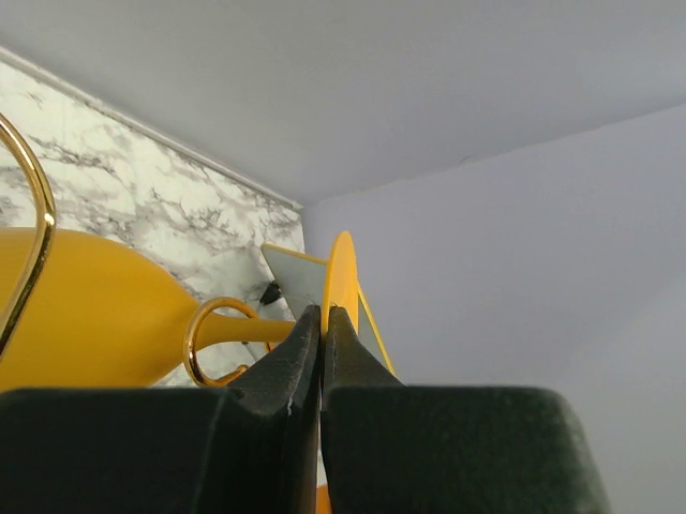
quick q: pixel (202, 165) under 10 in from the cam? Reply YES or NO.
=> NO.
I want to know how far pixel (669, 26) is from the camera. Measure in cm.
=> I'd estimate 53.6 cm.
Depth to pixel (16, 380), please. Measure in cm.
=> 13.4 cm or so.
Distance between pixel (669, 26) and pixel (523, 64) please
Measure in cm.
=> Just about 17.6 cm.
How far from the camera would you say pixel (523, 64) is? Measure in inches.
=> It's roughly 22.9 in from the lens.
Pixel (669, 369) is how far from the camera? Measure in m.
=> I'd estimate 0.721 m.
